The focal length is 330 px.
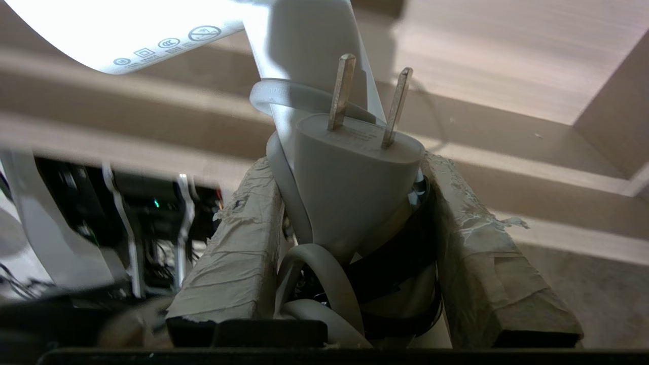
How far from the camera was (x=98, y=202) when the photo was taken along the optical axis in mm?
601

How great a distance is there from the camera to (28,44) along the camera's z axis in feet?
1.159
